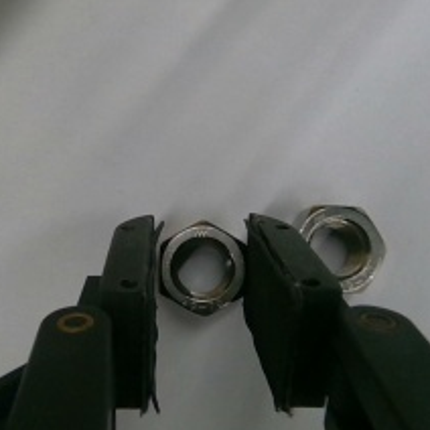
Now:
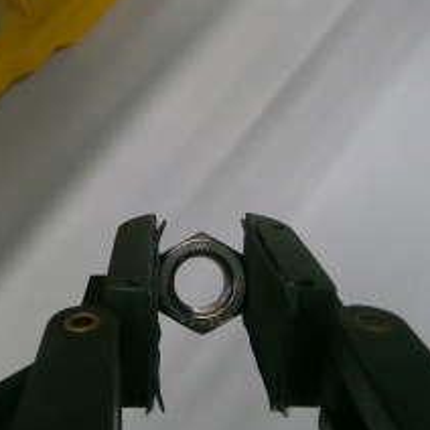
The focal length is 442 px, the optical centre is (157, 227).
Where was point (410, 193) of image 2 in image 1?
out of view
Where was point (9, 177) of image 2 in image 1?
out of view
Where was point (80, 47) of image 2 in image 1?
out of view
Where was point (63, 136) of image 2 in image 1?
out of view
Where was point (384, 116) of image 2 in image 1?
out of view
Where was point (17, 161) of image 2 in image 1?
out of view
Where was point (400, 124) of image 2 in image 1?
out of view
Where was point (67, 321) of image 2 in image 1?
on the gripper
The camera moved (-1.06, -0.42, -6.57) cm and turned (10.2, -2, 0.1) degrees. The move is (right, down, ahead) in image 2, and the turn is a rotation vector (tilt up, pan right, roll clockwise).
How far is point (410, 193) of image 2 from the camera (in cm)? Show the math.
In image 1: out of view, so can't triangulate
Depth by eye ~ 18.6 cm
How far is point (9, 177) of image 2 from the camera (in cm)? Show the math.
In image 1: out of view, so can't triangulate
Depth by eye ~ 19.8 cm
